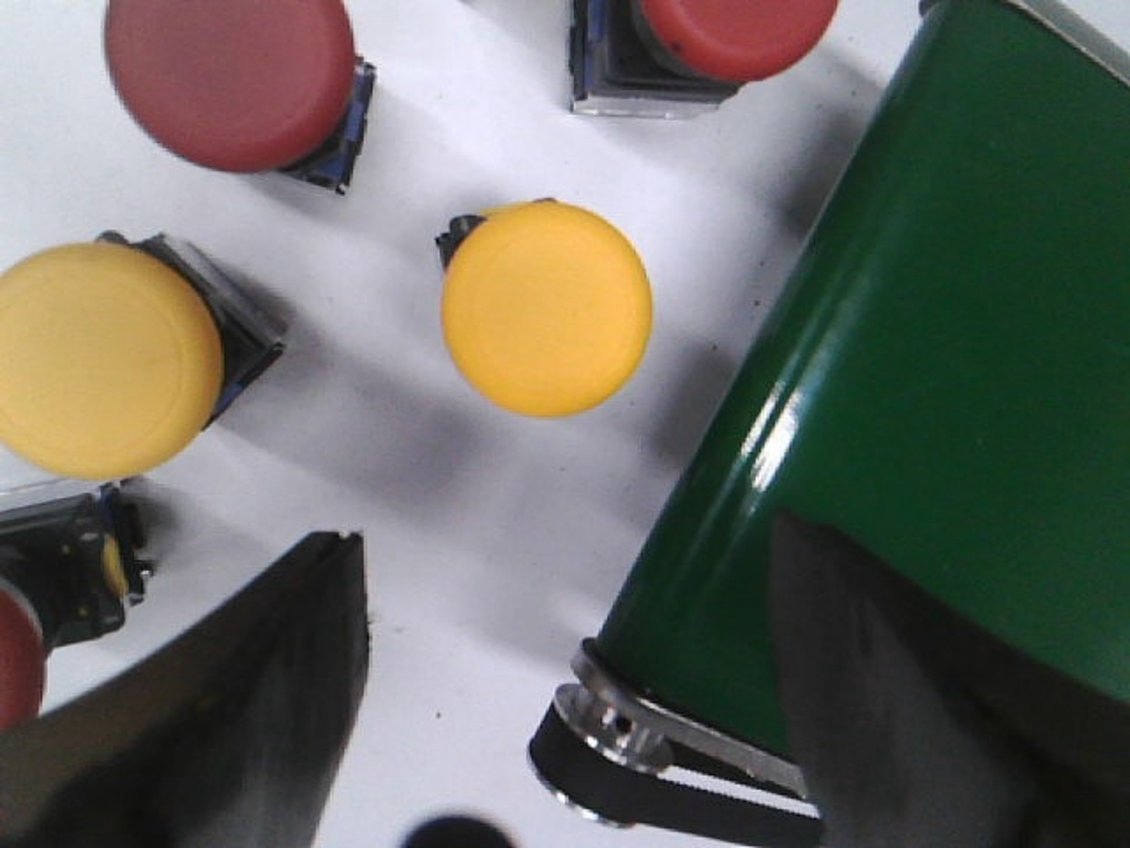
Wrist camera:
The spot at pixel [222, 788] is 15.3 cm above the table.
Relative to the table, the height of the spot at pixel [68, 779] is 16.4 cm.
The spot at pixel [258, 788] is 14.6 cm above the table.
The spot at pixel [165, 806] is 16.1 cm above the table.
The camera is 22.6 cm above the table.
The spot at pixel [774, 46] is 7.4 cm above the table.
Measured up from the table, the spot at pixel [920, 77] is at 6.4 cm.
